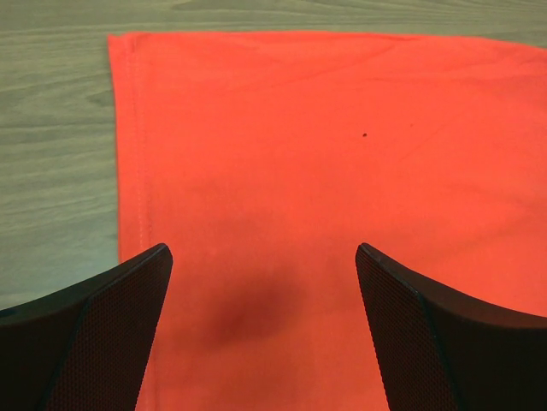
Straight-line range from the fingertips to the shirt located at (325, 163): 11 centimetres.
